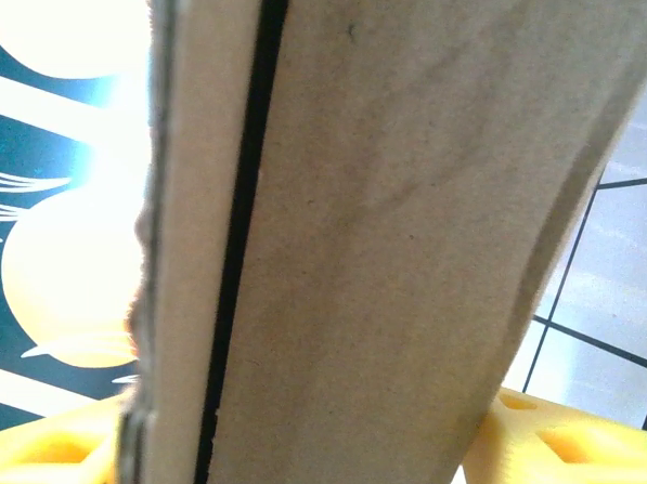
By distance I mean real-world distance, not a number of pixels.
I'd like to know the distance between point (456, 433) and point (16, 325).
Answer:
~61.7cm
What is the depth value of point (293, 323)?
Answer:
Depth: 6.8cm.
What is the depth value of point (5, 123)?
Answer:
Looks like 51.2cm.
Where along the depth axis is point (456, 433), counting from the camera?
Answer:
Roughly 7.5cm from the viewpoint.
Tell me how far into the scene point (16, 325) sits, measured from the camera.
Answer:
Depth: 52.9cm.
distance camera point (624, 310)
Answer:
23.6cm.
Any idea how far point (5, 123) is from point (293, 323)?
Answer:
That's roughly 60.6cm.
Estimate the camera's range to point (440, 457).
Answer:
About 7.7cm.
